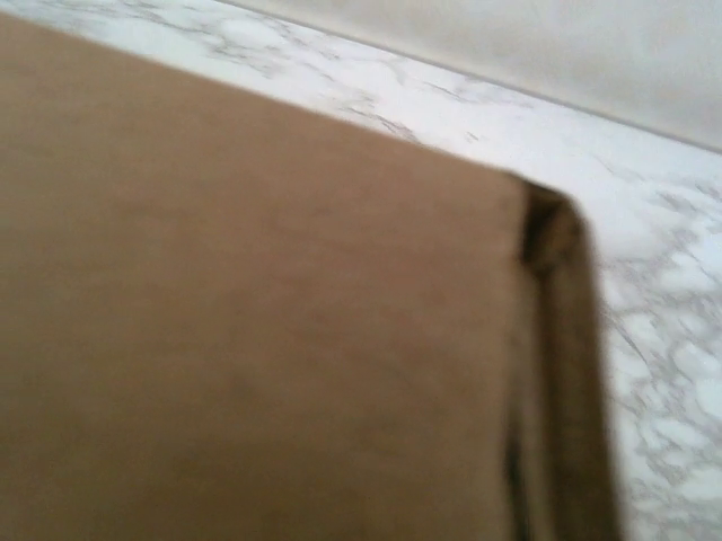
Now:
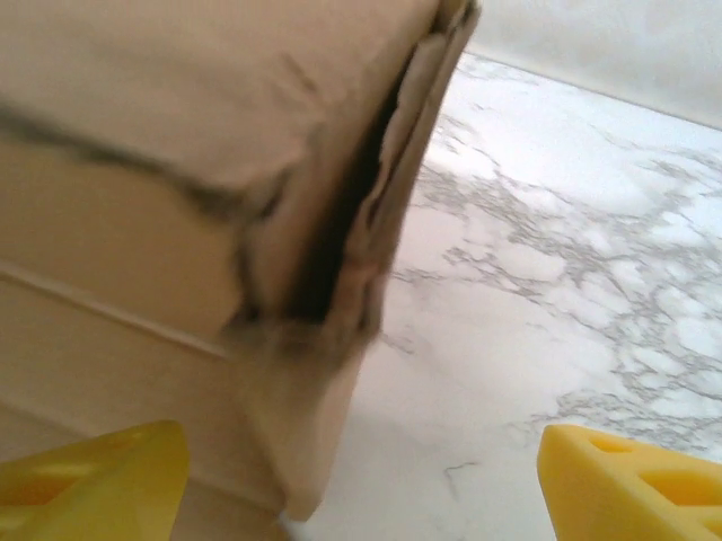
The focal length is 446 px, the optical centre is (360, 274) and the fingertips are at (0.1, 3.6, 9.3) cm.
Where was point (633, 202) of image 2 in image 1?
[640, 243]
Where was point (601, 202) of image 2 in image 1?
[608, 244]
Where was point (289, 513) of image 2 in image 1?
out of view
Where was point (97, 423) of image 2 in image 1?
out of view
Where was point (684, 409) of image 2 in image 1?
[713, 490]
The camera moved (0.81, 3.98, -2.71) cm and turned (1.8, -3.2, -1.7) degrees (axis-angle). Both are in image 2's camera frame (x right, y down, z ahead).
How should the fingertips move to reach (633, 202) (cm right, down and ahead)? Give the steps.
Match in image 1: (640, 243)
Lens distortion: small
Corrected for the turn = (640, 243) rotated by (-1.8, 3.2, 1.7) degrees = (676, 265)
Parallax in y = 265 - 202 = 63 px
Pixels from centre = 265 - 274 = -9 px
Depth = (focal length * move down - pixels from centre * move ahead) / parallax = (446 * 3.98 - (-9) * (-2.71)) / 63 = (1775.08 - 24.39) / 63 = 1750.69 / 63 = 27.8 cm
Right of the camera ≈ 17.2 cm
Down from the camera ≈ -4.6 cm
Offset = (right, down, depth) - fingertips = (17.2, -4.6, 27.8) - (0.1, 3.6, 9.3) = (17.1, -8.2, 18.5) cm
Would closing now pinch that exact spot? no
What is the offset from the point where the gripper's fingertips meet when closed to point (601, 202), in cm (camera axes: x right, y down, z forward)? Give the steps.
Match in image 1: (608, 244)
Lens distortion: small
Corrected for the turn = (608, 244) rotated by (-1.8, 3.2, 1.7) degrees = (642, 265)
Parallax in y = 265 - 202 = 63 px
Pixels from centre = 265 - 274 = -9 px
Depth = (focal length * move down - pixels from centre * move ahead) / parallax = (446 * 3.98 - (-9) * (-2.71)) / 63 = (1775.08 - 24.39) / 63 = 1750.69 / 63 = 27.8 cm
Right of the camera ≈ 15.1 cm
Down from the camera ≈ -4.6 cm
Offset = (right, down, depth) - fingertips = (15.1, -4.6, 27.8) - (0.1, 3.6, 9.3) = (15.0, -8.2, 18.5) cm
Would closing now pinch that exact spot? no
